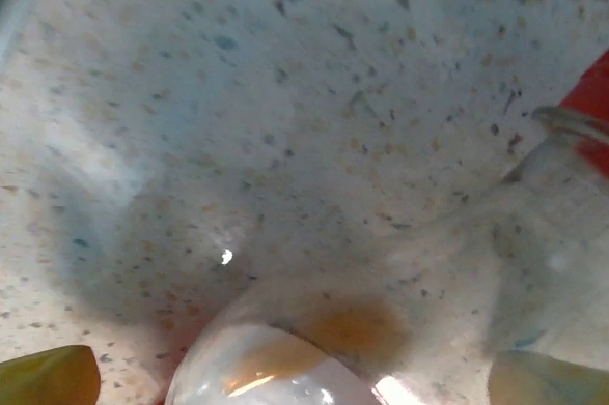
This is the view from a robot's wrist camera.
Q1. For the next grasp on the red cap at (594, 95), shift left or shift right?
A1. Right.

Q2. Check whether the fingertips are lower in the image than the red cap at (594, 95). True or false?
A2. True.

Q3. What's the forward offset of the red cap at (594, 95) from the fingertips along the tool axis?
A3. About 1.1 centimeters.

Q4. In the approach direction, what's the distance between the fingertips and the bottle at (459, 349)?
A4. About 0.6 centimeters.

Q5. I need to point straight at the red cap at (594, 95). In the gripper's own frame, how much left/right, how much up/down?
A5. Right: 5.6 centimeters, up: 6.0 centimeters.

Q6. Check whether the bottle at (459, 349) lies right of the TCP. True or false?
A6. True.

